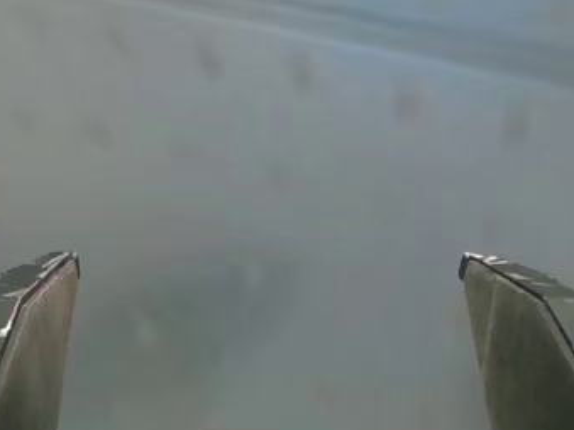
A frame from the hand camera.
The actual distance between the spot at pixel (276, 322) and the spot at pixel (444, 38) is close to 3.0in.
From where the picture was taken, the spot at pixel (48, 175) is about 6.8in away.
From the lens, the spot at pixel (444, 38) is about 6.0in away.
